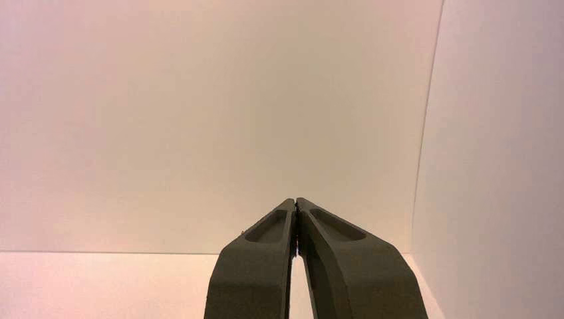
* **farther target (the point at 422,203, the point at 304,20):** the point at 422,203
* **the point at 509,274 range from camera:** 369 millimetres
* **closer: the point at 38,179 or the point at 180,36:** the point at 180,36
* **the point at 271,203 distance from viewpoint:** 608 millimetres
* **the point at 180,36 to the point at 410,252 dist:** 643 millimetres
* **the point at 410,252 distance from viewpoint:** 623 millimetres
